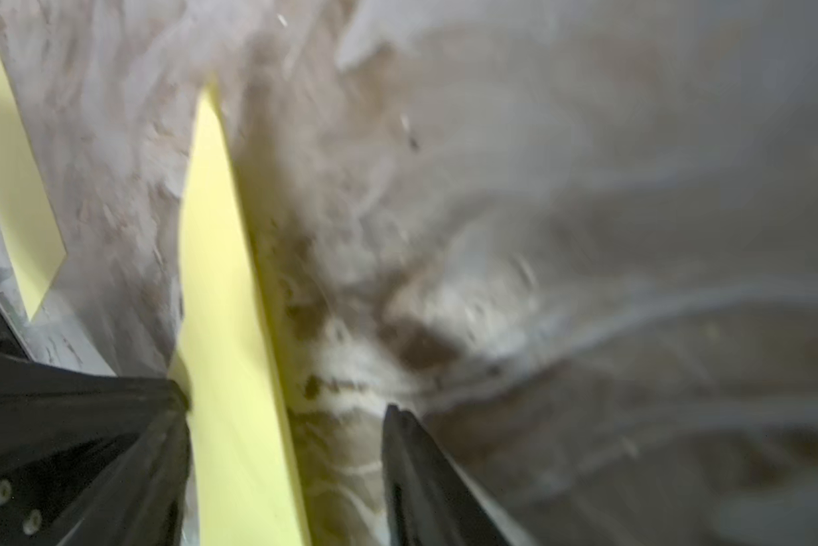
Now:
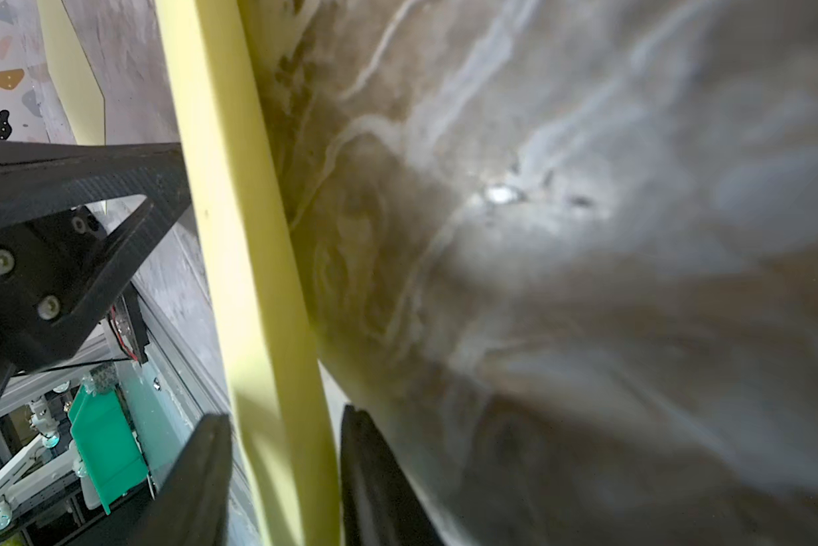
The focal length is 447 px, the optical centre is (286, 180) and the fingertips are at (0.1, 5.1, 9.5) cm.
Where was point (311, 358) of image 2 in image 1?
out of view
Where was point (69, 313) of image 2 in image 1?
[50, 525]
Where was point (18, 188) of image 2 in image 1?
[31, 434]
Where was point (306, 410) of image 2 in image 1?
out of view
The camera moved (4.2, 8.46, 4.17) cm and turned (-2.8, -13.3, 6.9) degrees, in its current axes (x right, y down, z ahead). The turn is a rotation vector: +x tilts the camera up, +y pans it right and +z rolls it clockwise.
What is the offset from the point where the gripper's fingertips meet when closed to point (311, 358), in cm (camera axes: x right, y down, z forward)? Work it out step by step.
Same point in image 1: out of view, so can't triangulate
Estimated depth ≈ 8.8 cm
Right of the camera ≈ 0.5 cm
Down from the camera ≈ 3.3 cm
From the fingertips = (right, down, depth) - fingertips = (0.5, 3.3, 8.8) - (0.1, 5.1, 9.5) = (0.4, -1.8, -0.7) cm
If I closed now, would that point be between the fingertips? no
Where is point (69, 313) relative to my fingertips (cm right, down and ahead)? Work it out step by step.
Same point in image 1: (50, 525)
Lens distortion: small, but non-square pixels can throw off triangulation
Estimated depth ≈ 15.0 cm
Right of the camera ≈ -7.3 cm
Down from the camera ≈ 4.2 cm
From the fingertips = (right, down, depth) - fingertips = (-7.3, 4.2, 15.0) - (0.1, 5.1, 9.5) = (-7.4, -0.9, 5.5) cm
If I closed now, would that point be between the fingertips? no
